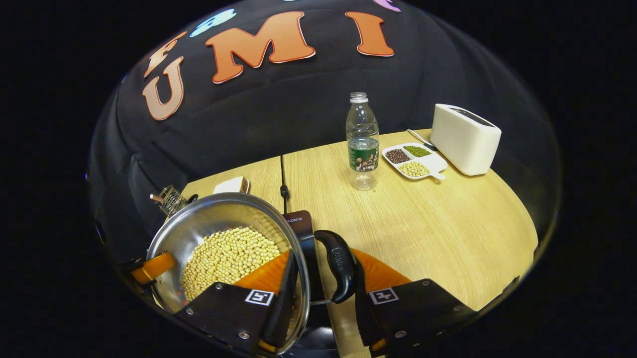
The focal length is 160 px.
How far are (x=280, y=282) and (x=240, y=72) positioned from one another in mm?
571

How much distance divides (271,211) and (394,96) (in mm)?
627

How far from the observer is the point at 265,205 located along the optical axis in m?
0.165

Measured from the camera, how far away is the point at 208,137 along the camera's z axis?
0.450 metres

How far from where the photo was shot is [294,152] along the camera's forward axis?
0.551m

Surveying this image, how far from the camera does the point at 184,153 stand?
45.7 cm

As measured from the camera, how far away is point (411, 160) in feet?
1.205

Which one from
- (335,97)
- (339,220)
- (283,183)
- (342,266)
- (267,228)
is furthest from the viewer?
(335,97)

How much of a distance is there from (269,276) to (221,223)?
0.555 ft

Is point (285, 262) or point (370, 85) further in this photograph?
point (370, 85)

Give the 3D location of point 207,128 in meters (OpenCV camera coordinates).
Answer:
(-0.393, -0.220, 0.427)

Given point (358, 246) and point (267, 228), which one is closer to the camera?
point (267, 228)

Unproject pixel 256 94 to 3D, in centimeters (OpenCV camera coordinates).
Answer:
(-20.1, -32.1, 40.8)

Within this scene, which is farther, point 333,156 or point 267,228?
point 333,156

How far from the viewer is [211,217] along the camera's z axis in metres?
0.203

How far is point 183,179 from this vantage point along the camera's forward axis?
516mm

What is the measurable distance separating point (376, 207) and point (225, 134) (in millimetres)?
539

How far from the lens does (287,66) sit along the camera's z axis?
0.364 m

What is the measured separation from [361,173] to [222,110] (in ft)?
1.620

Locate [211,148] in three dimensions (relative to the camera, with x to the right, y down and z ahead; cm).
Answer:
(-40.3, -14.6, 48.2)

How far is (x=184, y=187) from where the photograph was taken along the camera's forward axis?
522mm

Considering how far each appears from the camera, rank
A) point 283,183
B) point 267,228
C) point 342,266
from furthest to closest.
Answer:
point 283,183
point 267,228
point 342,266

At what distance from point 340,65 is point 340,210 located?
50.9cm
